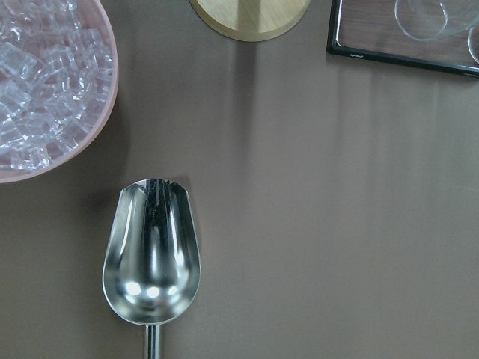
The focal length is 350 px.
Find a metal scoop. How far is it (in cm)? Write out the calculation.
Location: (153, 255)
Edges: (141, 325), (169, 181)
Span in the image = √((169 − 141)² + (325 − 181)²) = 147 px
Actual span ≈ 14.7 cm
Distance = focal length × actual span / span in the image = 350 × 14.7 / 147 = 35.0 cm
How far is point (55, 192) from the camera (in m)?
0.37
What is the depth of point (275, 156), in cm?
39.9
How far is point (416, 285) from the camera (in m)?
0.42
